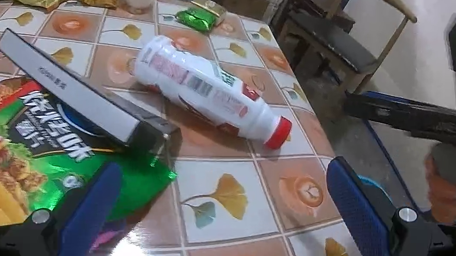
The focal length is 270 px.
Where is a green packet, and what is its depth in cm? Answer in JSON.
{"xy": [198, 19], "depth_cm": 50.8}
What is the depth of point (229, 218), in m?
0.231
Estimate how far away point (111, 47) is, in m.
0.372
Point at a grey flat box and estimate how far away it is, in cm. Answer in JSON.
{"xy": [72, 91], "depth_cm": 20.0}
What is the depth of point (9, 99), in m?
0.165
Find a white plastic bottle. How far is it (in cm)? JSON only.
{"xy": [208, 91], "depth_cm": 29.1}
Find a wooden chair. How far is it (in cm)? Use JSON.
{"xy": [345, 39], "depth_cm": 112.4}
